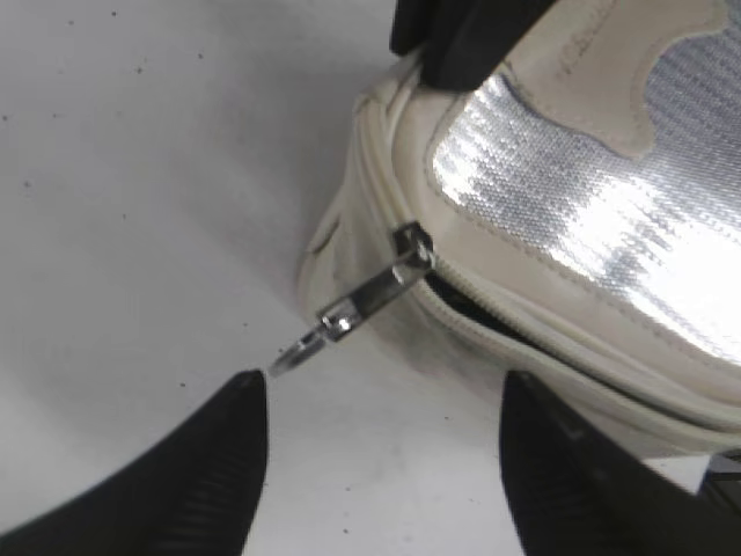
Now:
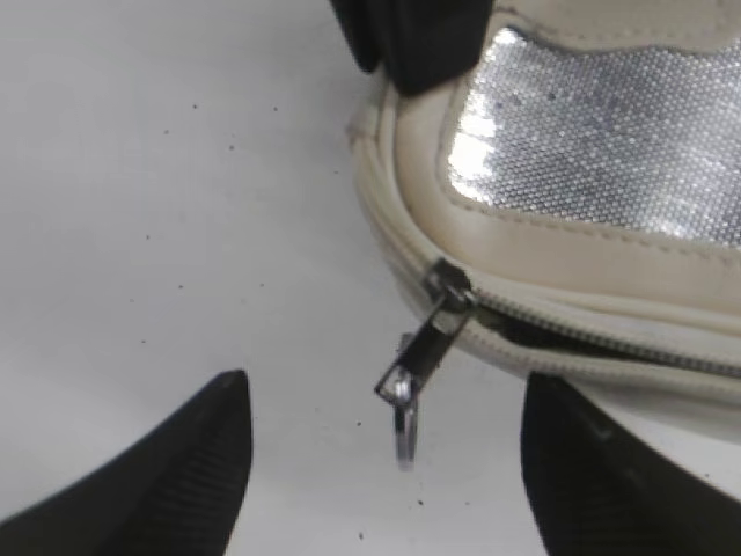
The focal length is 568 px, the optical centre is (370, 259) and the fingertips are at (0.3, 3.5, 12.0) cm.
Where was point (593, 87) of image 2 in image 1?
[544, 145]
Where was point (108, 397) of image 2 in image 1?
out of view
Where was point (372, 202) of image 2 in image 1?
[371, 155]
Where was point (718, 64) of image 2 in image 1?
[626, 165]
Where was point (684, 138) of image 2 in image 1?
[592, 205]
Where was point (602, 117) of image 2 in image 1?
[545, 169]
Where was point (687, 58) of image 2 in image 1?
[608, 153]
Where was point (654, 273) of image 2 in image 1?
[553, 289]
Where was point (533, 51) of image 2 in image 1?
[511, 101]
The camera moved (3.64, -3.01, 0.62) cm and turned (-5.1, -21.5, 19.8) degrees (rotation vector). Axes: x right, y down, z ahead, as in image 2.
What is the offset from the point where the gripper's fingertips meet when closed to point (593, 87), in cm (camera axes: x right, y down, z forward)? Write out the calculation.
Same point in image 1: (544, 145)
Lens distortion: small
Without the rotation = (544, 145) rotated by (5.1, 21.5, -19.8) degrees = (750, -45)
Disparity in x = 750 - 593 = 157 px
Pixels from centre = 750 - 370 = 380 px
Depth = (focal length * move right - pixels from centre * move ahead) / disparity = (568 * 3.64 - 380 * 0.62) / 157 = (2067.52 - 235.6) / 157 = 1831.92 / 157 = 11.7 cm
Right of the camera = (x - centre x) * depth / focal length = (593 - 370) * 11.7 / 568 = 4.6 cm
Down from the camera = (y - centre y) * depth / focal length = (87 - 259) * 11.7 / 568 = -3.5 cm
Offset = (right, down, depth) - fingertips = (4.6, -3.5, 11.7) - (0.3, 3.5, 12.0) = (4.3, -7.0, -0.3) cm
Would closing now pinch that exact spot? no
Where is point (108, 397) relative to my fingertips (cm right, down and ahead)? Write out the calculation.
Same point in image 1: out of view, so can't triangulate
Estimated depth ≈ 27.3 cm
Right of the camera = (x - centre x) * depth / focal length = (108 - 370) * 27.3 / 568 = -12.6 cm
Down from the camera = (y - centre y) * depth / focal length = (397 - 259) * 27.3 / 568 = 6.6 cm
Offset = (right, down, depth) - fingertips = (-12.6, 6.6, 27.3) - (0.3, 3.5, 12.0) = (-12.9, 3.1, 15.3) cm
Would closing now pinch that exact spot? no
